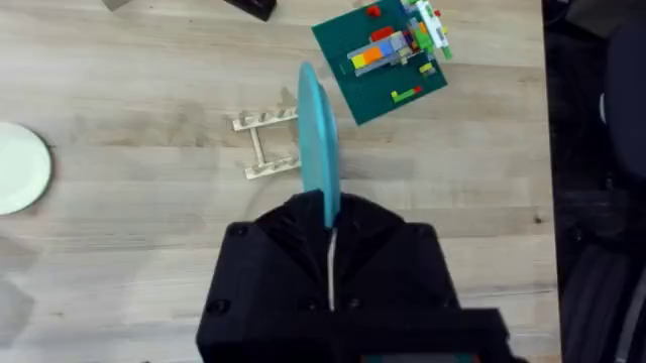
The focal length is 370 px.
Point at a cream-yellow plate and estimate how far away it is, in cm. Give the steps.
Location: (25, 159)
Opposite edges: (25, 128), (25, 207)
Span in the image = 207 - 128 = 79 px
Actual span ≈ 9.7 cm
Distance = focal length × actual span / span in the image = 370 × 9.7 / 79 = 45.4 cm
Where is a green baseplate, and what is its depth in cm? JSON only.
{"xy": [341, 34], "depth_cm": 54.9}
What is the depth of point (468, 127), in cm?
58.1
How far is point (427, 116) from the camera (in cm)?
56.9
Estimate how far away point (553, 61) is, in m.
1.68
